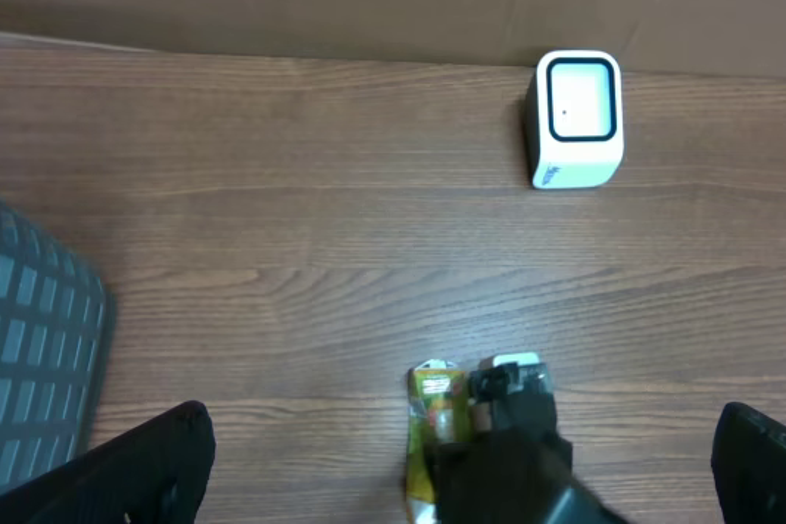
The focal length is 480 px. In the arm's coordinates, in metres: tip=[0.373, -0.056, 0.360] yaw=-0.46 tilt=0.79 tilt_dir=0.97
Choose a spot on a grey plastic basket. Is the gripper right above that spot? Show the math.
Grey plastic basket: at (49, 312)
Spot straight below the gripper: (400, 422)
Error right in the image ≈ -0.252 m
Error up in the image ≈ 0.071 m
Image right, in the arm's axes = (cos(yaw), sin(yaw)) = (cos(-0.46), sin(-0.46)) = (0.896, -0.444)
Image up, in the arm's axes = (-sin(yaw), cos(yaw)) = (0.444, 0.896)
Move = error right × image right + error up × image up = -0.252 × (0.896, -0.444) + 0.071 × (0.444, 0.896) = (-0.194, 0.176) m
Target = tip + move = (0.373, -0.056) + (-0.194, 0.176) = (0.179, 0.120) m
Distance to move = √((-0.194)² + 0.176²) = 0.262 m
Lined up (within 0.02 m)? 0.262 ≥ 0.02, so no
